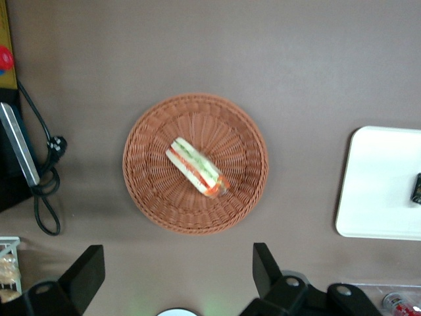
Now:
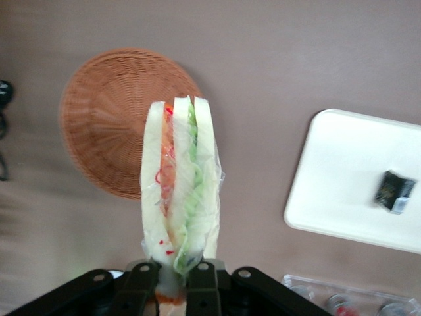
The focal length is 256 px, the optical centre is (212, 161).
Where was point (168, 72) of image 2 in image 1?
[223, 111]
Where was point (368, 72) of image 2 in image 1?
[392, 91]
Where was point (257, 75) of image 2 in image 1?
[299, 104]
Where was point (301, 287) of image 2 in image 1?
hidden
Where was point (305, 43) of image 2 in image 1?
[337, 72]
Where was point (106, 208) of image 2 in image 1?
[164, 246]
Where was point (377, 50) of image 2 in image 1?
[398, 72]
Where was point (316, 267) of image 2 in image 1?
[367, 271]
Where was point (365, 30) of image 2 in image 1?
[386, 57]
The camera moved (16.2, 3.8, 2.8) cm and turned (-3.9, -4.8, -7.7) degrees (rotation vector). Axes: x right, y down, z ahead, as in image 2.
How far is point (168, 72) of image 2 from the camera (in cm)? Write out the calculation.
Match in image 1: (223, 111)
Lens distortion: small
With the camera's turn undone = (223, 111) rotated by (3.9, 4.8, 7.7) degrees = (253, 96)
Disparity in x = 253 - 168 = 85 px
Pixels from centre = 253 - 212 = 41 px
Depth = (focal length × move right - pixels from centre × move ahead) / disparity = (256 × 16.2 - 41 × 2.8) / 85 = (4147.2 - 114.8) / 85 = 4032.4 / 85 = 47.4 cm
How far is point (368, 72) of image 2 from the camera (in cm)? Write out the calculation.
Match in image 1: (392, 91)
Lens distortion: small
With the camera's turn undone = (392, 91) rotated by (3.9, 4.8, 7.7) degrees = (440, 95)
Disparity in x = 440 - 368 = 72 px
Pixels from centre = 440 - 212 = 228 px
Depth = (focal length × move right - pixels from centre × move ahead) / disparity = (256 × 16.2 - 228 × 2.8) / 72 = (4147.2 - 638.4) / 72 = 3508.8 / 72 = 48.7 cm
